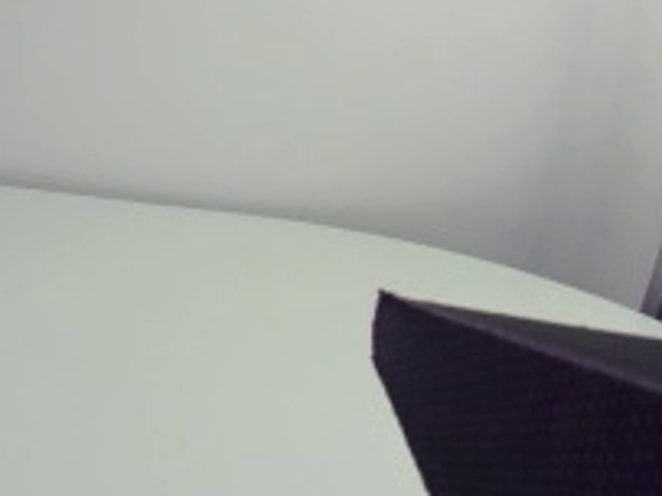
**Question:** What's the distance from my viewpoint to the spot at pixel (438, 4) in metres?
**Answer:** 0.793

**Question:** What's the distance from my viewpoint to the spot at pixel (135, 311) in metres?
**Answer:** 0.538

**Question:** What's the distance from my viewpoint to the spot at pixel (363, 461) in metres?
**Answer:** 0.422

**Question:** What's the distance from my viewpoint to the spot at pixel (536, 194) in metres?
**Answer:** 0.911

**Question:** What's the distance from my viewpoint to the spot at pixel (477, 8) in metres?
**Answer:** 0.805

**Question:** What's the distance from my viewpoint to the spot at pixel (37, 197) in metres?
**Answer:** 0.715

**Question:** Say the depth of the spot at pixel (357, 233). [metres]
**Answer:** 0.808

